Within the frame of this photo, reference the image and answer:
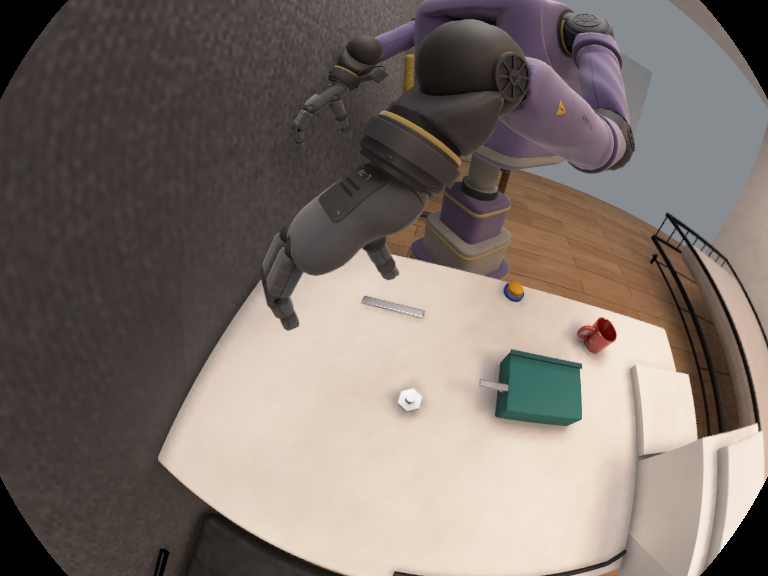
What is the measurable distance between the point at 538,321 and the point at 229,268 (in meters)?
0.67

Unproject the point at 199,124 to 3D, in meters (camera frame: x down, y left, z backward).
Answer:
(-0.258, 0.291, -0.275)

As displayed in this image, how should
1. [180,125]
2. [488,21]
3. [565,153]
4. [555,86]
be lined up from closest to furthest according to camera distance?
[555,86]
[565,153]
[180,125]
[488,21]

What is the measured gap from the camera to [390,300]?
1.753 feet

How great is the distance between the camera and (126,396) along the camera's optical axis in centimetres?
23.2

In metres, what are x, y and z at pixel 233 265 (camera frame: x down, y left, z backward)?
(-0.046, 0.307, -0.464)

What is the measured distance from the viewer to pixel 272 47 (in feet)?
1.06

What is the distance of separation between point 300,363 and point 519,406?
0.38m

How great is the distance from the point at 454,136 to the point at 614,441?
0.61 m

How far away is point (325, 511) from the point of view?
0.903 feet

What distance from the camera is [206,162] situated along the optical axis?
321 millimetres

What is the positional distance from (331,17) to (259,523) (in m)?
1.13

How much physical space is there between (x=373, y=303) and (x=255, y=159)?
38.8 centimetres

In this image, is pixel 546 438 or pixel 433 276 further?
pixel 433 276

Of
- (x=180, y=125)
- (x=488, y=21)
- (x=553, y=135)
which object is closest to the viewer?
(x=553, y=135)

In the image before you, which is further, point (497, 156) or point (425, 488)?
point (497, 156)

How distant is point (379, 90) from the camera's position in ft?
3.00

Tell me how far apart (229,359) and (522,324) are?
0.61m

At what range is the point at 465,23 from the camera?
0.267 feet

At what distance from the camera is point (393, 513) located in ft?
0.91

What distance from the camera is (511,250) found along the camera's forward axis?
1.77 m

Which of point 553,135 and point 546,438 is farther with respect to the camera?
point 546,438

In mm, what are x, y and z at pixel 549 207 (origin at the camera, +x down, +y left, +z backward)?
(-860, -1769, -2270)
